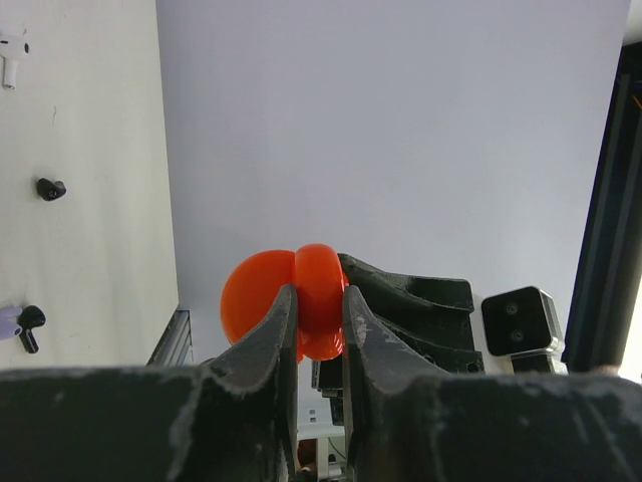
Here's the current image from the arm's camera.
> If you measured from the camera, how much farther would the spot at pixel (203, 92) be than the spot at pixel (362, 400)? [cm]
64.2 centimetres
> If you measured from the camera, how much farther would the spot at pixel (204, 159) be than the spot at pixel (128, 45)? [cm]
25.5 centimetres
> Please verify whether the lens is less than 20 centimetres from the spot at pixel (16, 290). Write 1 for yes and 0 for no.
0
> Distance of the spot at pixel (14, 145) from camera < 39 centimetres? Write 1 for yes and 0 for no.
1
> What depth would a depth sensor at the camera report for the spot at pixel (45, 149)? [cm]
28.7 centimetres
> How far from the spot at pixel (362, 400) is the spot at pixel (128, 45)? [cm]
55.2 centimetres
